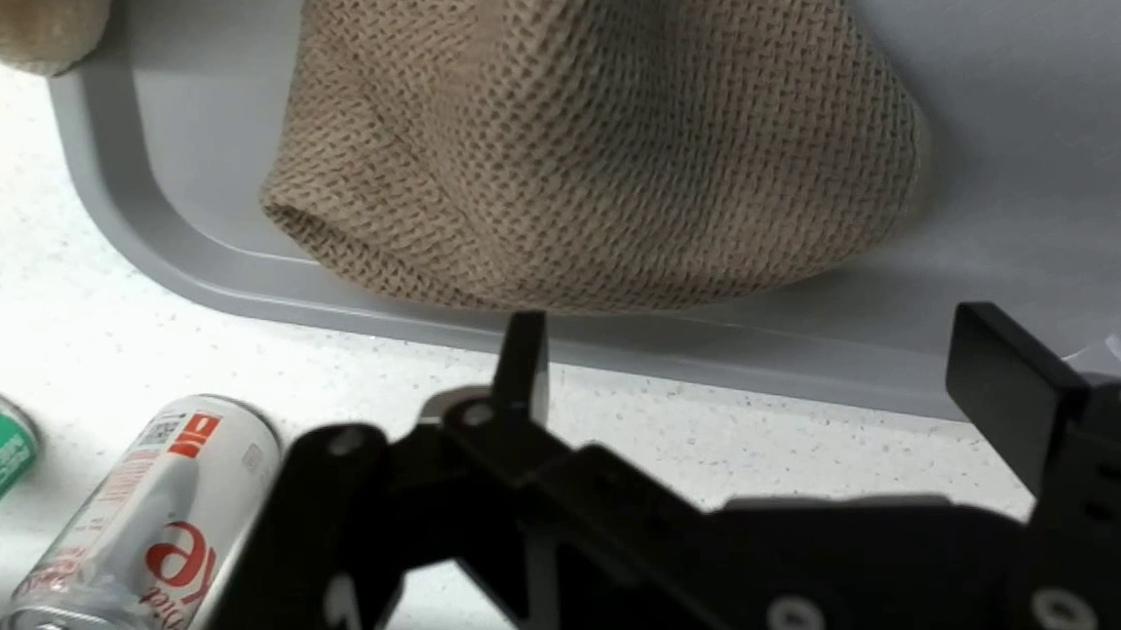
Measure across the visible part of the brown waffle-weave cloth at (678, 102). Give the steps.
Actual size ≈ 19.3 cm
Edges: (288, 102), (913, 102)
Size in pixels = 913 − 288 = 625 px
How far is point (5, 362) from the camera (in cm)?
33.2
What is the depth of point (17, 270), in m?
0.306
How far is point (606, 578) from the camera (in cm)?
8.5
